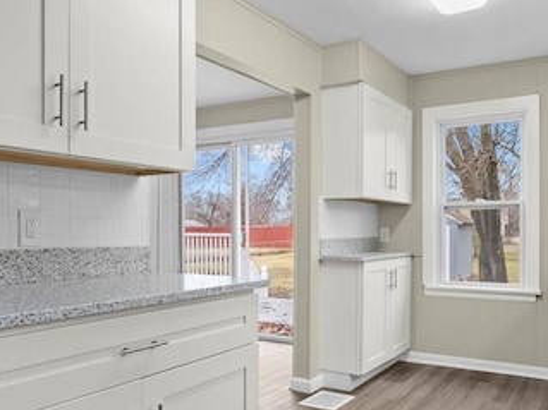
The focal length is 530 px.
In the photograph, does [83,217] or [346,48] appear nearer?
[83,217]

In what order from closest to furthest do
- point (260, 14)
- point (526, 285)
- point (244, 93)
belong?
point (260, 14) < point (526, 285) < point (244, 93)

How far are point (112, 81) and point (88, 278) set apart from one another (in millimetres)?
739

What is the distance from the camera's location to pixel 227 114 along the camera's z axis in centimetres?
563

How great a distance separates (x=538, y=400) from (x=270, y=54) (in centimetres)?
283

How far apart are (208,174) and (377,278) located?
2724mm

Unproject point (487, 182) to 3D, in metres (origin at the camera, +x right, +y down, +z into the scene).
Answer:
(1.76, -0.18, 4.23)

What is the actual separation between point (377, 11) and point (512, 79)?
1.50m

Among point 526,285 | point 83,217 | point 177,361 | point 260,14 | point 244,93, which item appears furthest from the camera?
point 244,93

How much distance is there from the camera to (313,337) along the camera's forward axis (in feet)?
12.1

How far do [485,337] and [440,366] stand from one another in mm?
442

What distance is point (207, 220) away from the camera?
5.97 metres

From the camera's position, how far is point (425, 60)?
13.5ft

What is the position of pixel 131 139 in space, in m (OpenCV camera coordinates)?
(-0.48, -0.22, 1.92)

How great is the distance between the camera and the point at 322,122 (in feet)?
12.8

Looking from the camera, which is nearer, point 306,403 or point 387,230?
point 306,403

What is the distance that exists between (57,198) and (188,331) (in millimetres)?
752

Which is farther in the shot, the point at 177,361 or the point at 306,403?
the point at 306,403

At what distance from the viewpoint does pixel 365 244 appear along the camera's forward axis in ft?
14.4

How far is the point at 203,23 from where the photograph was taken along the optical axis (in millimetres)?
2911

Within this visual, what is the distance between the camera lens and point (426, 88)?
4458mm

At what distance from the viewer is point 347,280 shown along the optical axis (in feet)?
12.1

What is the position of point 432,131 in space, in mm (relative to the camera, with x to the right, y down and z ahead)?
(1343, -618, 4408)
